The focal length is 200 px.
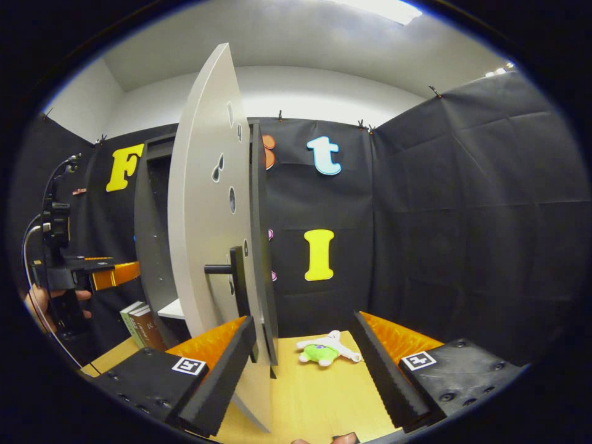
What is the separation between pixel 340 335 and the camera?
0.758 m

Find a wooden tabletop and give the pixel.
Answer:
(311, 394)

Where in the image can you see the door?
(206, 234)

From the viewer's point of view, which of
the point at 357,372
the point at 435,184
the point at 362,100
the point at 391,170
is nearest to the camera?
the point at 357,372

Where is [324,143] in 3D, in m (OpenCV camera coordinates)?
(0.173, -0.542, 1.119)

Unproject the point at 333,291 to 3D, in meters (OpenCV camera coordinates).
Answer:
(0.218, 0.456, 1.059)

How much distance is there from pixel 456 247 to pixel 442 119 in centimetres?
63.4

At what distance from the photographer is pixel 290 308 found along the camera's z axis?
39.61 inches

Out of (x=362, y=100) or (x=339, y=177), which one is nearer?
(x=339, y=177)

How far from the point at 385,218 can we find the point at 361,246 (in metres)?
0.232

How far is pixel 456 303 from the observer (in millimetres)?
526

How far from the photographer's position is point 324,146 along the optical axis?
3.664 feet

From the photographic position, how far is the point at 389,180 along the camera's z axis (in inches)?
40.23

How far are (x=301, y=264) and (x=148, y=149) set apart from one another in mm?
930

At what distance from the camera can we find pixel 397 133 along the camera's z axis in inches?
35.96

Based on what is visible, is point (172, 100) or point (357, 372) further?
point (172, 100)

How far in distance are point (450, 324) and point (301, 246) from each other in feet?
2.835

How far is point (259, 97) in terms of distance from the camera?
1.152 m

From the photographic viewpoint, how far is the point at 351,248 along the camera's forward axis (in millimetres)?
1098
